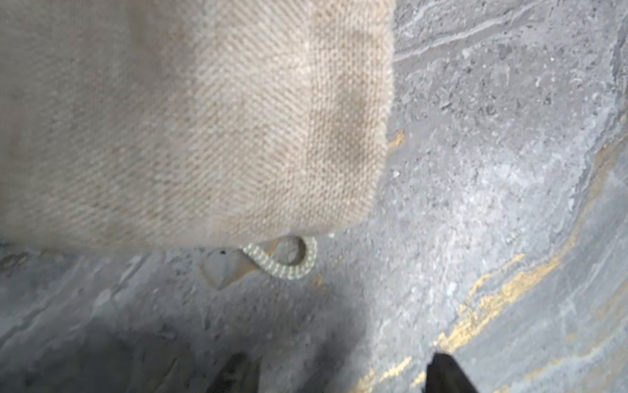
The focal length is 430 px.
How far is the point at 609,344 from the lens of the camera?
14.0 centimetres

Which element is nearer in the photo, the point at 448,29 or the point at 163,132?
the point at 163,132

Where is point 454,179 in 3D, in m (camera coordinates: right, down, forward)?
(0.045, -0.006, 0.132)

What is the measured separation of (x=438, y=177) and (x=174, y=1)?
0.295ft

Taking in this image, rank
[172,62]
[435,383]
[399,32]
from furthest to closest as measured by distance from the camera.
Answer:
[399,32]
[435,383]
[172,62]

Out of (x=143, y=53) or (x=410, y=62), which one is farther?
(x=410, y=62)

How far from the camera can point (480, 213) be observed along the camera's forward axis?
0.13 metres

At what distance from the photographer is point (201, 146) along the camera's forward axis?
7.6cm

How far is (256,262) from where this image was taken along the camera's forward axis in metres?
0.12

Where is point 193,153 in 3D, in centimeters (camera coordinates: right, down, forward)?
(-2.1, -0.8, 7.7)

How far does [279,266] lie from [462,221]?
58 mm

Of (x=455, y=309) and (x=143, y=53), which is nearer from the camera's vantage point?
(x=143, y=53)

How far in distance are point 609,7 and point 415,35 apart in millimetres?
78

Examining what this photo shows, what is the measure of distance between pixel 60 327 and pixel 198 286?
0.03 meters

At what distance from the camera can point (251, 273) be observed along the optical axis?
0.12m

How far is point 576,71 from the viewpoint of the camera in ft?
0.46

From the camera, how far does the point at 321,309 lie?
126 mm

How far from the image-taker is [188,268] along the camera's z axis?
120mm

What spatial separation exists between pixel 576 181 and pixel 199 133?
12.6cm

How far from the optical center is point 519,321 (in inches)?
5.32

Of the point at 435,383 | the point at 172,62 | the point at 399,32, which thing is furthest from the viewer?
the point at 399,32

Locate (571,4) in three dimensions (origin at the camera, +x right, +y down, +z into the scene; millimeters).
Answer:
(92, -64, 139)
